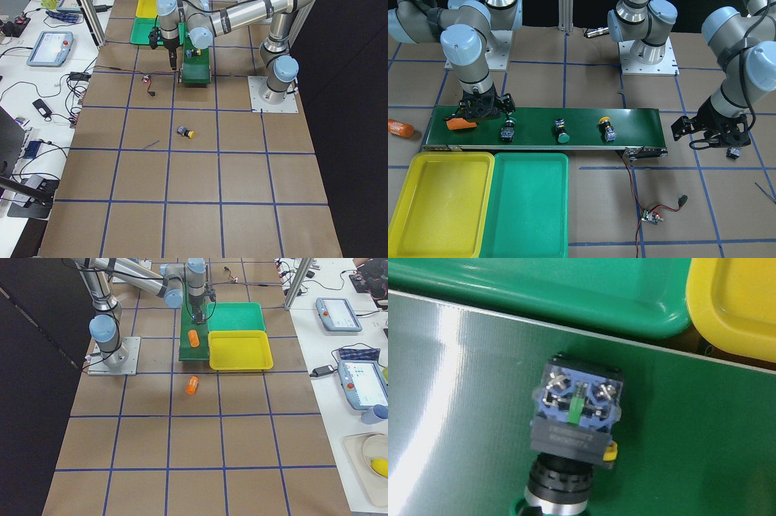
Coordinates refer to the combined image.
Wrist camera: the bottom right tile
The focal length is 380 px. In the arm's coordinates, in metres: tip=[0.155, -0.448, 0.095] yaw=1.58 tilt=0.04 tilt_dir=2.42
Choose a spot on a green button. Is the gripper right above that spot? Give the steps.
Green button: pixel (575, 420)
Spot straight below the gripper: (651, 484)
Error right in the image ≈ -0.034 m
Error up in the image ≈ 0.038 m
Image right, in the arm's axes = (cos(yaw), sin(yaw)) = (cos(1.58), sin(1.58)) = (-0.009, 1.000)
Image up, in the arm's axes = (-sin(yaw), cos(yaw)) = (-1.000, -0.009)
Move = error right × image right + error up × image up = -0.034 × (-0.009, 1.000) + 0.038 × (-1.000, -0.009) = (-0.038, -0.034) m
New position = tip + move = (0.155, -0.448) + (-0.038, -0.034) = (0.117, -0.482) m
Length of the move = √((-0.038)² + (-0.034)²) = 0.051 m
Lined up (within 0.02 m)? 0.051 ≥ 0.02, so no
